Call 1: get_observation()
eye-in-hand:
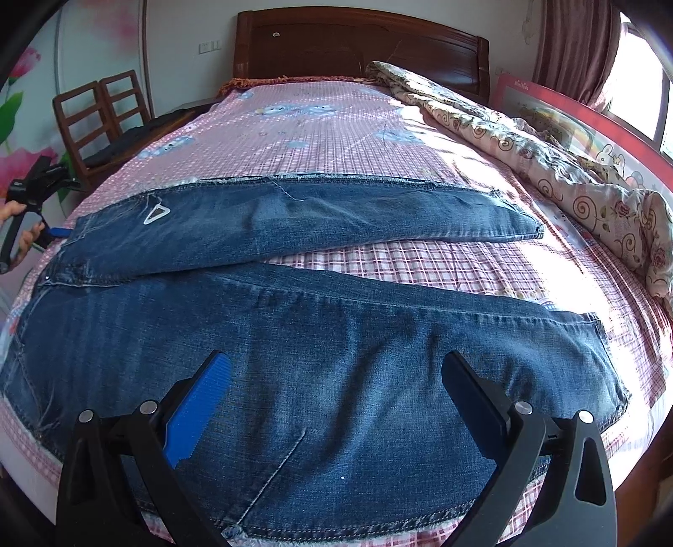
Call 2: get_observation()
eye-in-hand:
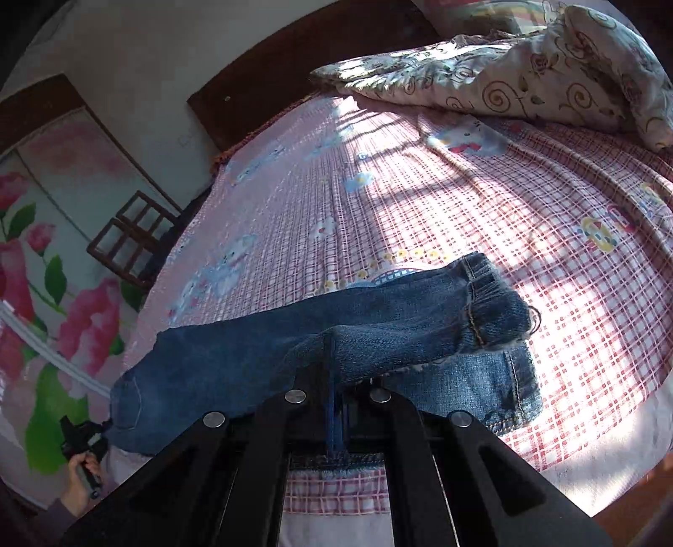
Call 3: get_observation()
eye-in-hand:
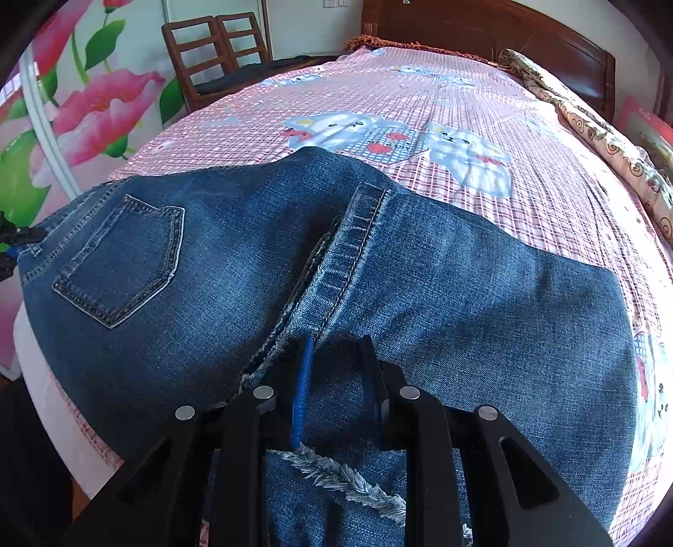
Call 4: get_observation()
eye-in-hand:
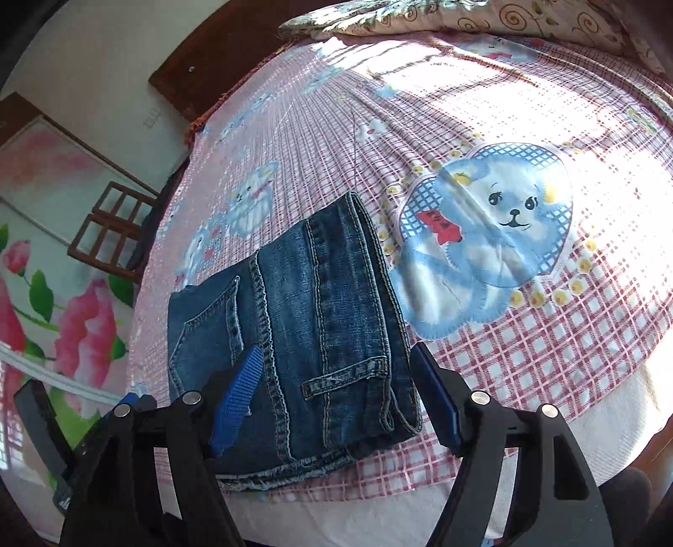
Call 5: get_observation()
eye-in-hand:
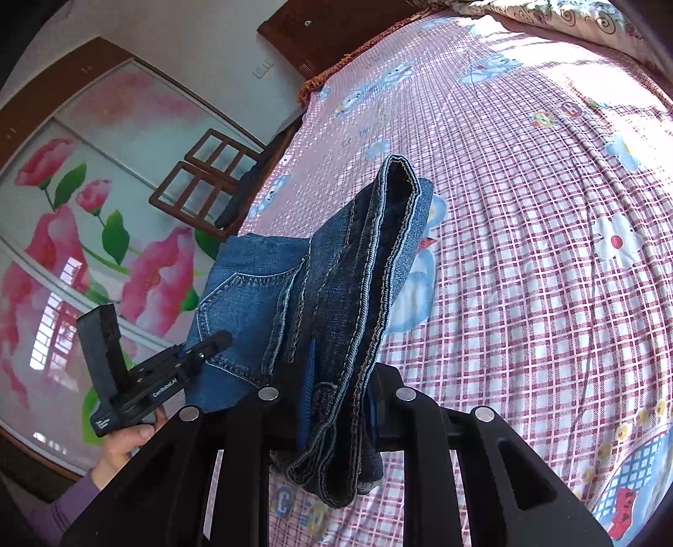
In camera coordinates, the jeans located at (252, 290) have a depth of two hundred forty-eight millimetres.
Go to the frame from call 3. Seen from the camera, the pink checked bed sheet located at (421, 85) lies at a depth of four hundred seventy-two millimetres.
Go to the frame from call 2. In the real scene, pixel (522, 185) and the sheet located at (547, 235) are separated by seventy-three millimetres, point to point.
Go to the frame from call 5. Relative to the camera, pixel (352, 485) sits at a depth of eighty-four millimetres.
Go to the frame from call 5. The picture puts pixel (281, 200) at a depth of five hundred eighty-nine millimetres.
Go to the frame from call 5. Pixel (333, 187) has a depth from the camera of four hundred twenty-three millimetres.
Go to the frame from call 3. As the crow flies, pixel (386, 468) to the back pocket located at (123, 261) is two hundred sixteen millimetres.
